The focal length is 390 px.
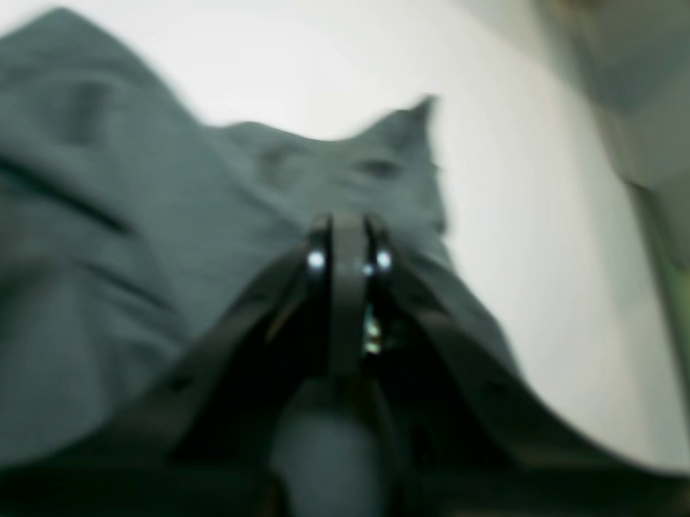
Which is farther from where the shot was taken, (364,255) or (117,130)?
(117,130)

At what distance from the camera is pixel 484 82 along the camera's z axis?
329 mm

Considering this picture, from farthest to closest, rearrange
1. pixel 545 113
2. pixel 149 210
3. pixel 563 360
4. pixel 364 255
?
pixel 545 113
pixel 563 360
pixel 149 210
pixel 364 255

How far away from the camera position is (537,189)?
0.320 m

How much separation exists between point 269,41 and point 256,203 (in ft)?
0.368

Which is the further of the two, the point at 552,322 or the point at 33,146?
the point at 552,322

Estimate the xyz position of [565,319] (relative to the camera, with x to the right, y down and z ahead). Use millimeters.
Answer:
(158, 44, 281)

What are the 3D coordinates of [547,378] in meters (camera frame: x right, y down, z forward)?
(0.128, 0.076, 0.249)

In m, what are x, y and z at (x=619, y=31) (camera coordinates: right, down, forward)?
(0.339, -0.281, 0.486)

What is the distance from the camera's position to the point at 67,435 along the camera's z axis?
0.107 m

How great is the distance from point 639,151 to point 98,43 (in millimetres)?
533

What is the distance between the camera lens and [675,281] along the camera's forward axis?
41.2cm

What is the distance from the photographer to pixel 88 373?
4.48 inches

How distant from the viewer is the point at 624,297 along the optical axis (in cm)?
34.2

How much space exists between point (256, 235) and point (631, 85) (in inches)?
20.91

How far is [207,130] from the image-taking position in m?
0.167

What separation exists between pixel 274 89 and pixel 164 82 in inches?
2.26

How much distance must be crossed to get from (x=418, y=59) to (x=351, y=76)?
7.6cm

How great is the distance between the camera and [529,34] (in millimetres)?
422

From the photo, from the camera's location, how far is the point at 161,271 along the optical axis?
0.128 metres

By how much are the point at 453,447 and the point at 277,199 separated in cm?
12.1

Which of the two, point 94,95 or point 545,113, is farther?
point 545,113

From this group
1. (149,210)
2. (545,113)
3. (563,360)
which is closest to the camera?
(149,210)
